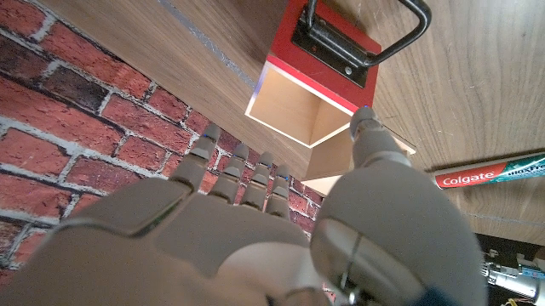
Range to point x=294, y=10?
~0.179 m

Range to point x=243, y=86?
~0.368 m

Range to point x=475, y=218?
~0.572 m

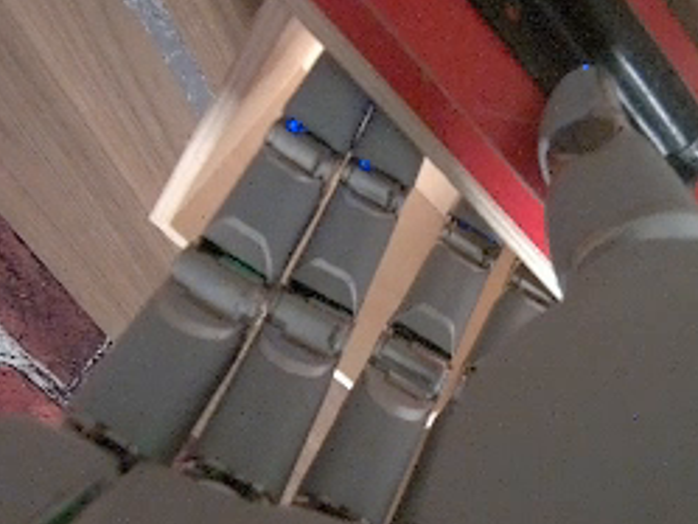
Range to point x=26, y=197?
~0.453 m

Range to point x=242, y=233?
~0.117 m

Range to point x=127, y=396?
~0.099 m

